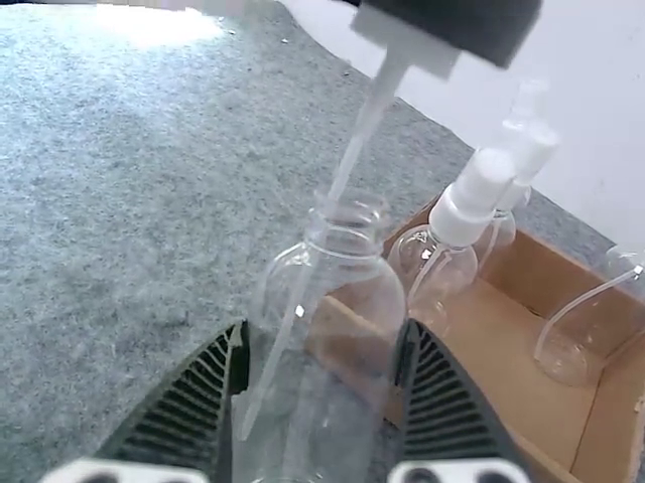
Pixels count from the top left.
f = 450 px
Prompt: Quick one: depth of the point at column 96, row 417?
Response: 21 centimeters

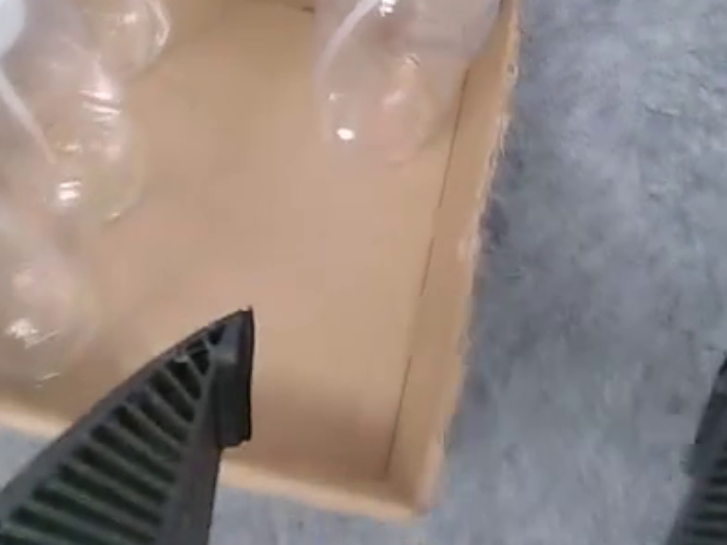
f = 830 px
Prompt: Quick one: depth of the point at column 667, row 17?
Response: 29 centimeters

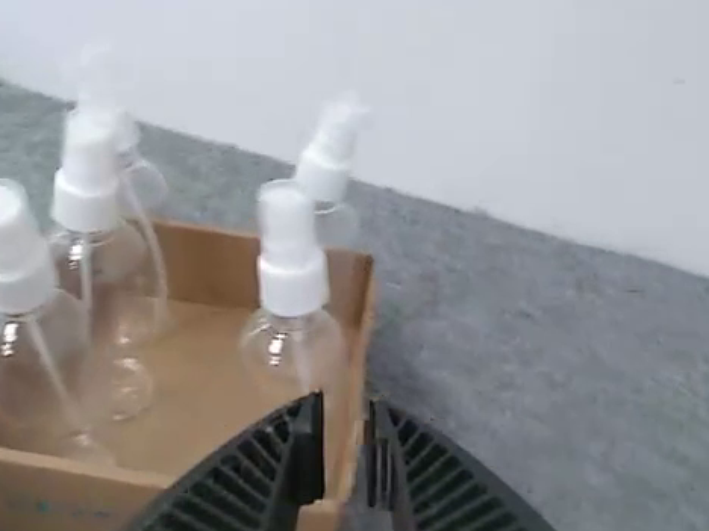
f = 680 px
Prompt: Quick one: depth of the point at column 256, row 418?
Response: 33 centimeters

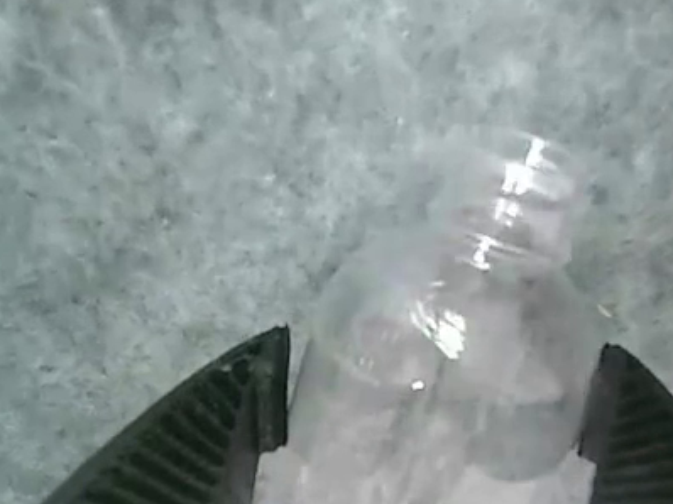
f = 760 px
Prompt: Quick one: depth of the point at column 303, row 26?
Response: 11 centimeters

